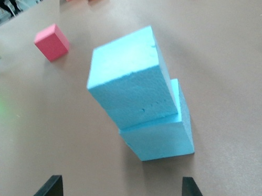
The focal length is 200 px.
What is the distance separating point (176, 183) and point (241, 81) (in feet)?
0.49

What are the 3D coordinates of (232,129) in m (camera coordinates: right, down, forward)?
(0.108, 0.033, 0.211)

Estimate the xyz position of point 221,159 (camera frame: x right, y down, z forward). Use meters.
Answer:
(0.090, 0.061, 0.195)

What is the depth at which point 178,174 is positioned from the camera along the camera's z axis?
203mm

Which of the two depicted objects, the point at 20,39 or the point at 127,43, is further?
the point at 20,39

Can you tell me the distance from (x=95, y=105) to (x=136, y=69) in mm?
202

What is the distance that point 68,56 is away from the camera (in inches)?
20.15

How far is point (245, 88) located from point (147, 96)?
14.6cm

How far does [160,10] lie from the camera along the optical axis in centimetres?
47.2

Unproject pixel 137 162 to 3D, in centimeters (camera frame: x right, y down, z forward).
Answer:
(0.7, 7.5, 23.2)

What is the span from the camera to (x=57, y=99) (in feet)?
1.31

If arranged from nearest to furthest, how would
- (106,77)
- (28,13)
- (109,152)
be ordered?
1. (106,77)
2. (109,152)
3. (28,13)

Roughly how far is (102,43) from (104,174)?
0.33 metres

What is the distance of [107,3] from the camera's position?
66.1 cm

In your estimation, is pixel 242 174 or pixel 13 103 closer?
pixel 242 174

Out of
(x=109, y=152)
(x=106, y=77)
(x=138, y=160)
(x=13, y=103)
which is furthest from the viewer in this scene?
(x=13, y=103)

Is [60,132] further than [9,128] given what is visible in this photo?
No

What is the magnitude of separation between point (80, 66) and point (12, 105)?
0.582 feet

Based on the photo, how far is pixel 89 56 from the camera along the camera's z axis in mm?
463

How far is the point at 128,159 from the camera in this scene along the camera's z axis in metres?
0.24

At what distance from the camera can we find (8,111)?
0.45 meters

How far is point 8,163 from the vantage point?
0.33 meters

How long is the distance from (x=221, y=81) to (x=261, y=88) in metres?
0.05
